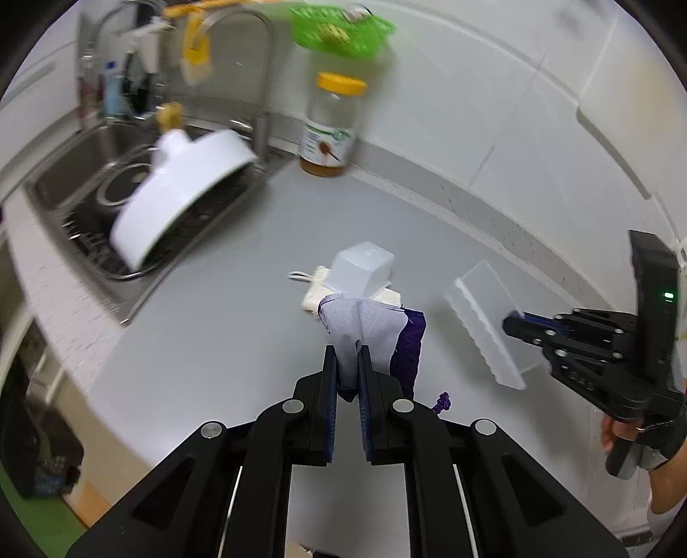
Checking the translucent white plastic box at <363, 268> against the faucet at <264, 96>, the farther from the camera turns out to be the faucet.
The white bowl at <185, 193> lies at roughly 21 centimetres from the camera.
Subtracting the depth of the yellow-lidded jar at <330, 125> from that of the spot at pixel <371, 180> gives 12 centimetres.
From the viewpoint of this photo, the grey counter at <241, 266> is 29 centimetres away.
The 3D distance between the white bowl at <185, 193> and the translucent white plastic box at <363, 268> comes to 19 centimetres.
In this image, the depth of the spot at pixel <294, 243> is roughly 33 centimetres.
